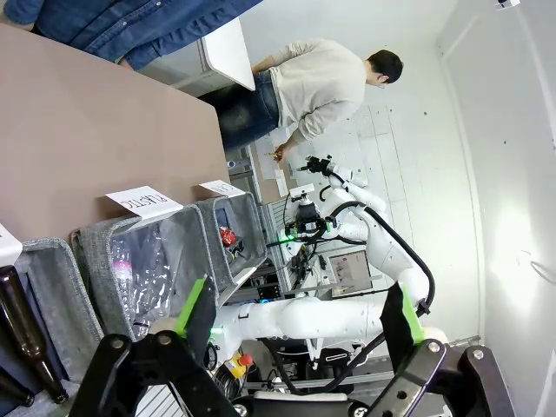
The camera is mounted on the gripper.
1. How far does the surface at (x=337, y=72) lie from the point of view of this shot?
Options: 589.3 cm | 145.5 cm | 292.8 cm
145.5 cm
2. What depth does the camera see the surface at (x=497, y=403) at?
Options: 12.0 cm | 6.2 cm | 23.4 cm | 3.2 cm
6.2 cm
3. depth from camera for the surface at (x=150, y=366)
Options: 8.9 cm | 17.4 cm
8.9 cm
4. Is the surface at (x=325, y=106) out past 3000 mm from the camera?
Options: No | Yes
No
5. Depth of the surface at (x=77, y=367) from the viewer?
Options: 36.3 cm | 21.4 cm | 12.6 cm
36.3 cm
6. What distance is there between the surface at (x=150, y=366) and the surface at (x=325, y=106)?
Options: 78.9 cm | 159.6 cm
159.6 cm
